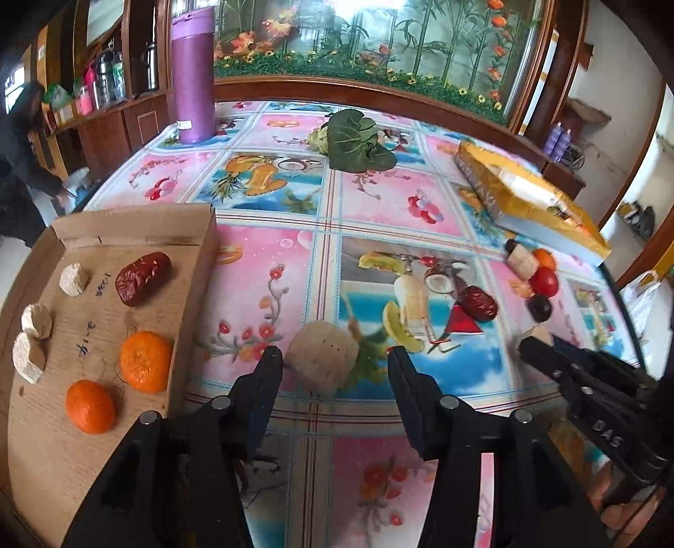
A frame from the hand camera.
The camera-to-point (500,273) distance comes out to 21 cm.
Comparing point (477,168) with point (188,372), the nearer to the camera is point (188,372).
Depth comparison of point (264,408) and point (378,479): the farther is point (378,479).
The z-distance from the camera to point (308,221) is 21 cm.
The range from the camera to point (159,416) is 6 cm.
